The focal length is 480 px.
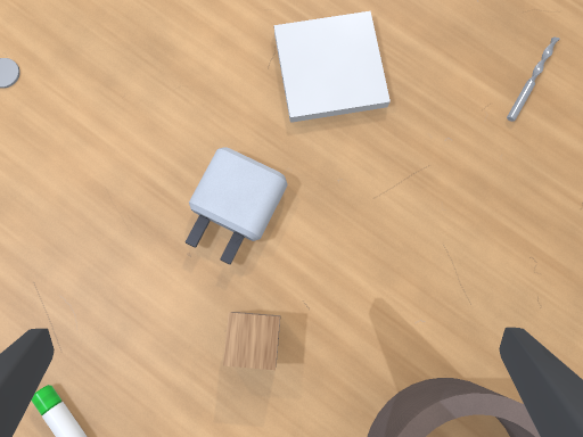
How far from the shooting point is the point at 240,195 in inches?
10.50

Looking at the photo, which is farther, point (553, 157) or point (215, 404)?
point (553, 157)

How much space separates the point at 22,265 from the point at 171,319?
93 mm

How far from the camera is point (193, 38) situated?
1.003ft

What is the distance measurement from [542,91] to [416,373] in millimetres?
190

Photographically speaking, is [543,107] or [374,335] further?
[543,107]

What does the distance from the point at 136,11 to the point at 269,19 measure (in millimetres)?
86

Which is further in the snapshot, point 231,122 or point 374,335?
point 231,122

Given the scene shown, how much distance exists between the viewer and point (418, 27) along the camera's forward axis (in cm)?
30.8

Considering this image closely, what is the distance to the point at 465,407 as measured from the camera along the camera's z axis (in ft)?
0.728

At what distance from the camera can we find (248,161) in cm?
27.1

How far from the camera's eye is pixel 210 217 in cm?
26.7

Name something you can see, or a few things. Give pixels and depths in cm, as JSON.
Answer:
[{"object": "charger", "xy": [236, 199], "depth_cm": 26.6}, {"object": "cube", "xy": [252, 340], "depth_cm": 24.7}, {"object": "tile", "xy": [330, 66], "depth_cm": 29.4}, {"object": "coin", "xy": [8, 73], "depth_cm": 29.8}]

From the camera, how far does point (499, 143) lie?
0.295 metres

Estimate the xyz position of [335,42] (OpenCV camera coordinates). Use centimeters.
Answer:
(2.7, -10.8, 29.7)

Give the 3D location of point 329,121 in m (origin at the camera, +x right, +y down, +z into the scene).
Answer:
(0.023, -0.060, 0.296)

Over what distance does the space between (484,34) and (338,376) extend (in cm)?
23.1

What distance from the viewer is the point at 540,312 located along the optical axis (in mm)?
277
